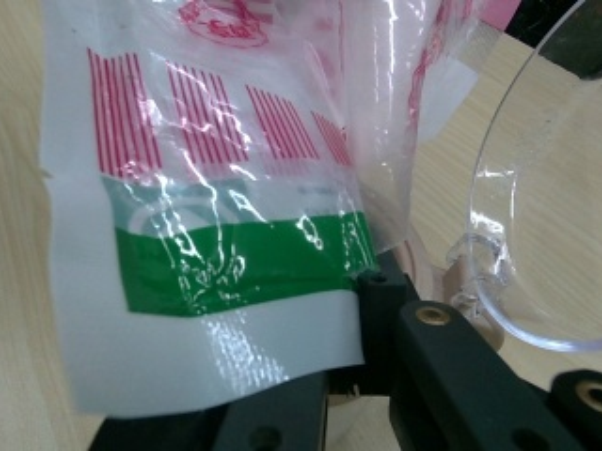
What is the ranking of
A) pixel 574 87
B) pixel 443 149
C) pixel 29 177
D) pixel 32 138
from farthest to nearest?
pixel 443 149 > pixel 32 138 > pixel 29 177 > pixel 574 87

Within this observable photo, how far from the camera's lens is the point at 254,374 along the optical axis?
63 millimetres

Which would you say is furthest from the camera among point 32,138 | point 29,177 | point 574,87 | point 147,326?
point 32,138

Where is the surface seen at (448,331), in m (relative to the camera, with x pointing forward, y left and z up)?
(0.068, -0.025, -0.018)

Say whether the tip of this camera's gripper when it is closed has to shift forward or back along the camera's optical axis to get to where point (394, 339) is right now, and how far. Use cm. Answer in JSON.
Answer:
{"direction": "back", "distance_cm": 3.6}

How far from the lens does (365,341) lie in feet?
0.257

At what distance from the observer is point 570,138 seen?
113mm

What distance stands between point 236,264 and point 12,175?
0.823ft

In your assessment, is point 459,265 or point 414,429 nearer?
point 414,429

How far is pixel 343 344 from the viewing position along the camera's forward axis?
0.074 metres

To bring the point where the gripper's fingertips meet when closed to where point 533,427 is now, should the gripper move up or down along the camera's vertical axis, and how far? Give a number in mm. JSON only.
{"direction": "down", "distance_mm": 18}

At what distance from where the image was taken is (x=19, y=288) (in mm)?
205

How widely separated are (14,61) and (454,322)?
0.395 metres

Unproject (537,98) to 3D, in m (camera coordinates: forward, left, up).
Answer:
(0.111, -0.065, 0.035)

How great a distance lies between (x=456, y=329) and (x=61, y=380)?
7.06 inches

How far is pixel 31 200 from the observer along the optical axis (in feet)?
0.792

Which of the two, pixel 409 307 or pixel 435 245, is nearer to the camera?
pixel 409 307

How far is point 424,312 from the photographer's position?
0.074 m

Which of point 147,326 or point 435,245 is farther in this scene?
point 435,245

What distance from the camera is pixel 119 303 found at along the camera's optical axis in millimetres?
61

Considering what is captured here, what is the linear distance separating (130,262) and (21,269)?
0.627 feet

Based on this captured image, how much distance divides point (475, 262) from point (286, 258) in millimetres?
65

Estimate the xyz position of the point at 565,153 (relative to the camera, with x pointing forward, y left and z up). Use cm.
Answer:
(11.5, -7.5, 2.1)

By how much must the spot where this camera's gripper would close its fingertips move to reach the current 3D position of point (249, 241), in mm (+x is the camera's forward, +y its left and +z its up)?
(-42, 19, 4)

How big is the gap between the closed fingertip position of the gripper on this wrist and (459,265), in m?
0.037

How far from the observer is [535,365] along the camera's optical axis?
21.1 cm

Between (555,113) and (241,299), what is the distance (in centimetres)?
10.2
